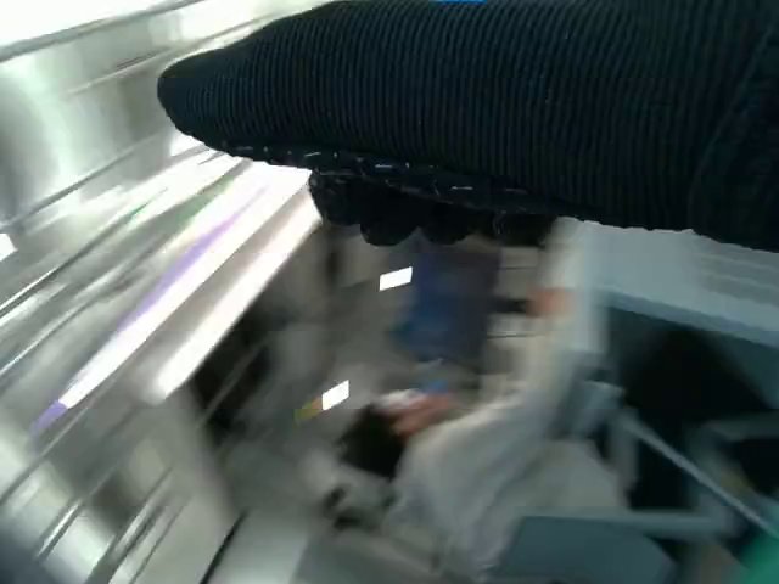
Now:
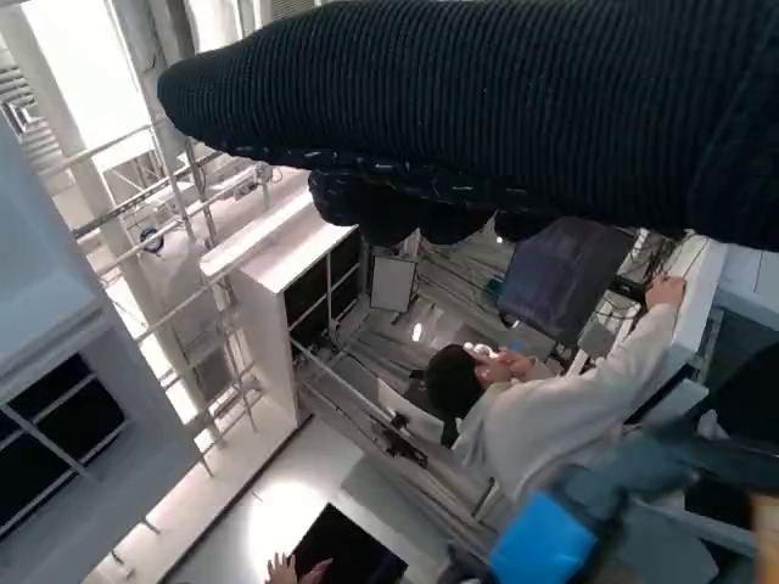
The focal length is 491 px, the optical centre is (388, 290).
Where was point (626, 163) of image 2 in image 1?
on the gripper
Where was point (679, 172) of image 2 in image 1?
on the gripper
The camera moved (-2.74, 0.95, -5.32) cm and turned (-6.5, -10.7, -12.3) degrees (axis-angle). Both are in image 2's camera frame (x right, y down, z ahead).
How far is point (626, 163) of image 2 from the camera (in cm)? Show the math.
Match in image 1: it moves with the camera, so can't triangulate
Depth by eye ~ 6.2 cm
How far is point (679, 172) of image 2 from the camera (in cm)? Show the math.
Match in image 1: it moves with the camera, so can't triangulate
Depth by eye ~ 5.9 cm
